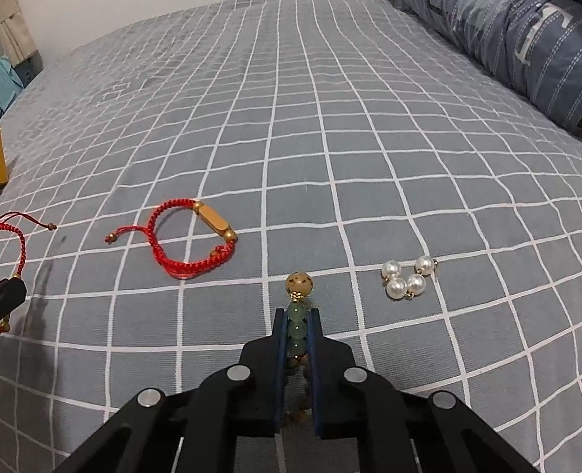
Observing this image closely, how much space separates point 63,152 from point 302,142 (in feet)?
1.141

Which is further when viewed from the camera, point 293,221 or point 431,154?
point 431,154

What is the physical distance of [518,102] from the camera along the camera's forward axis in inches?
13.16

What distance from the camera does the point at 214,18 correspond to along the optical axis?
657 millimetres

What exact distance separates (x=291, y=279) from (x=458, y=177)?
0.561 feet

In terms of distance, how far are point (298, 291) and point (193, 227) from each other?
97 millimetres

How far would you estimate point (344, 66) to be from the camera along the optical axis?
39.3 centimetres

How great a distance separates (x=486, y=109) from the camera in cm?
29.3

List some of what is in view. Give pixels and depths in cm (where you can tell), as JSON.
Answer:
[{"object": "wooden bead bracelet", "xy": [298, 317]}, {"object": "checked bedspread", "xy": [339, 140], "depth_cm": 24.4}]

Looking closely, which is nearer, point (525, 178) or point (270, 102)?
point (525, 178)

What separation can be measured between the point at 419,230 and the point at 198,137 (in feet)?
0.730

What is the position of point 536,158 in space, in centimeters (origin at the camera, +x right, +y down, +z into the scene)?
(26.2, -8.8, 21.5)

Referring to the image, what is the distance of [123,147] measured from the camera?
10.98 inches

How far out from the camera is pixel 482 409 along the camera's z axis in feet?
0.343

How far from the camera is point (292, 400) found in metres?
0.119

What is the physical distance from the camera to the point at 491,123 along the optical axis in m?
0.267

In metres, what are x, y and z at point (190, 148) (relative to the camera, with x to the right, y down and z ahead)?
(-0.096, -0.085, 0.256)

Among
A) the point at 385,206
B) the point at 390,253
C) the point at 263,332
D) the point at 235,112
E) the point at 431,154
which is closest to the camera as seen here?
the point at 263,332
